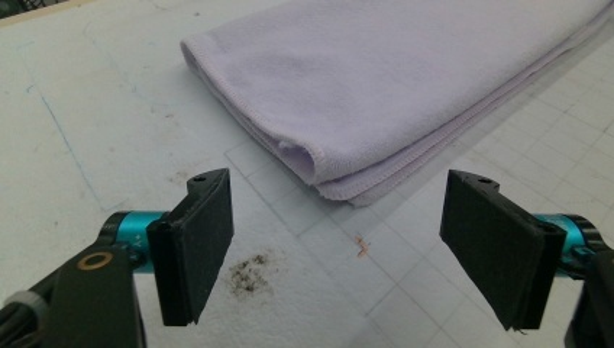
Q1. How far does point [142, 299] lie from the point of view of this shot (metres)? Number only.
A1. 0.135

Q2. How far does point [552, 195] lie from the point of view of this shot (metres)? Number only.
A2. 0.172

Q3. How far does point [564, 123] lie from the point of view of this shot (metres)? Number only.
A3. 0.207

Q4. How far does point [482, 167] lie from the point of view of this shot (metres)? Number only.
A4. 0.184

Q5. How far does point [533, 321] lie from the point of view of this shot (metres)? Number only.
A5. 0.069

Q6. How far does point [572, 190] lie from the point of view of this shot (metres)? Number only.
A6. 0.173

